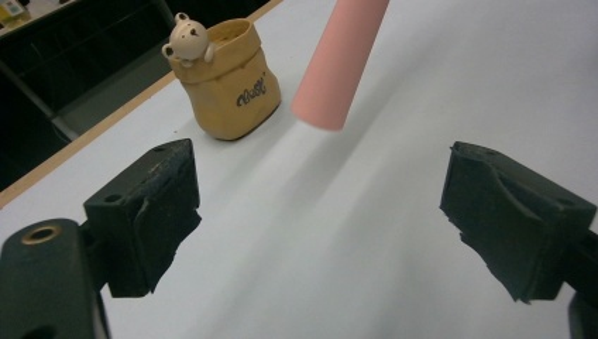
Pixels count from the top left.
1. When shrinking the frame from the right edge only, which survives the crop longest, the handle or the tan bear cup?
the tan bear cup
2. Which of the two gets the larger horizontal pixel coordinate, the handle or the tan bear cup?
the handle
3. If depth is the z coordinate along the optical axis, pointing away from the lens, is the depth of the tan bear cup higher than that of the handle?
yes
